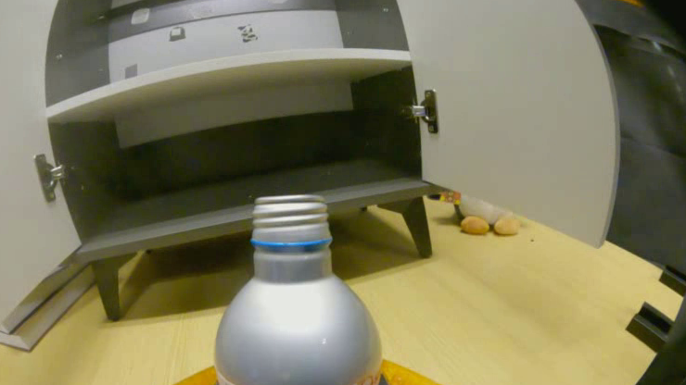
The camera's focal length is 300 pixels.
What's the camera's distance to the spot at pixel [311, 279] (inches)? roughly 3.7in
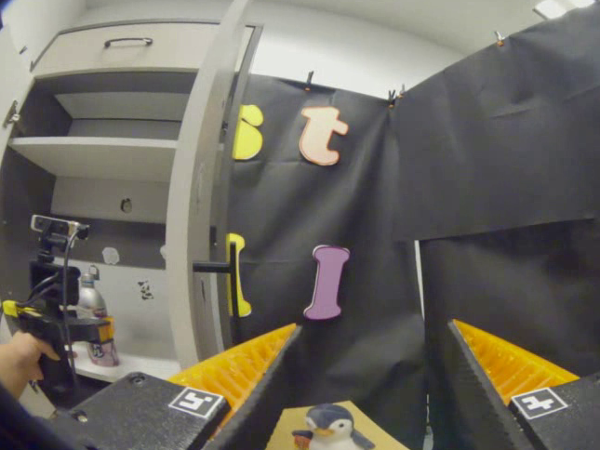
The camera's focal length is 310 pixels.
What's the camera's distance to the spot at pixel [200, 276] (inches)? roughly 11.0in
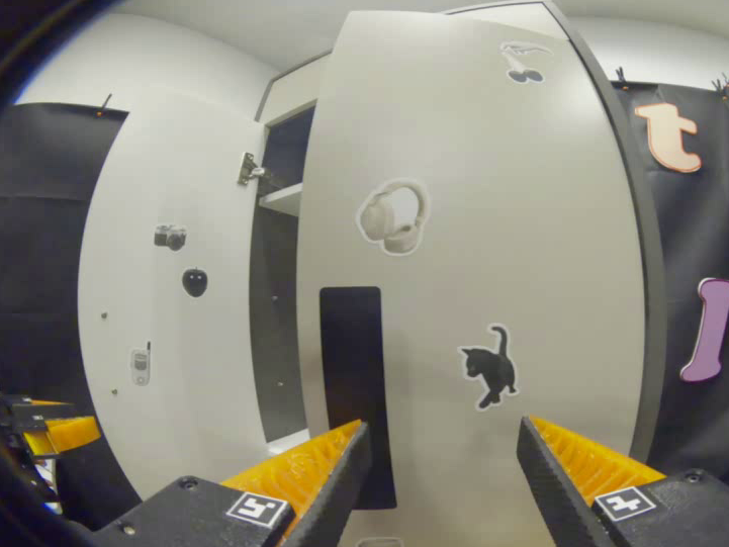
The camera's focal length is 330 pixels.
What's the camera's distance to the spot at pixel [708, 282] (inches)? roughly 16.6in
